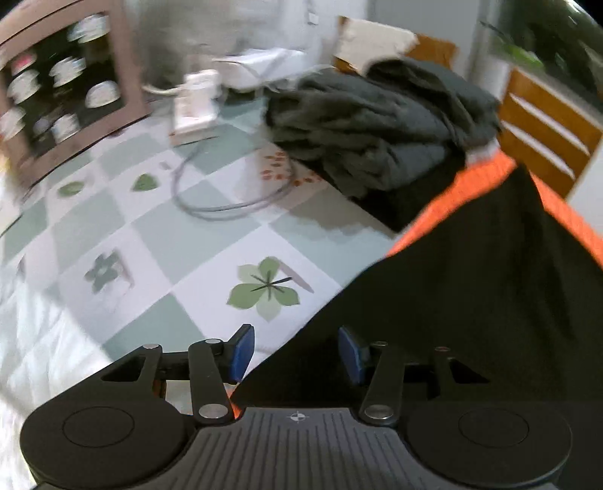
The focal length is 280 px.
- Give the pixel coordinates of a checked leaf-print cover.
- [189, 245]
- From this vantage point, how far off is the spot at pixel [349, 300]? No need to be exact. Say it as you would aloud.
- nineteen centimetres
